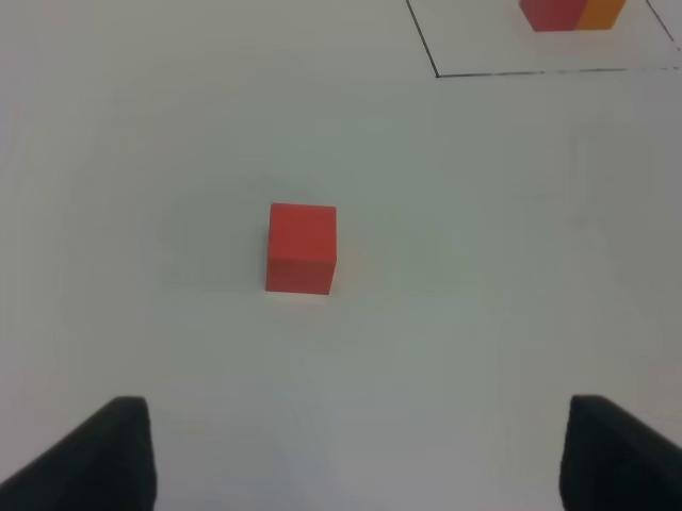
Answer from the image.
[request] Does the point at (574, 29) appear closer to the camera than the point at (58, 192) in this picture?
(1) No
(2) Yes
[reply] 1
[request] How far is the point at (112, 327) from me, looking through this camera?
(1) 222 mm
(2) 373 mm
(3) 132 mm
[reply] 2
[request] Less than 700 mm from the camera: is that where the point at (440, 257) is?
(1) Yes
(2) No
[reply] 1
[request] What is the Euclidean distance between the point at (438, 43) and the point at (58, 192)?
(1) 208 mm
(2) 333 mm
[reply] 2
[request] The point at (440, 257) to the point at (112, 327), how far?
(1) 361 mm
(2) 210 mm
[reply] 2
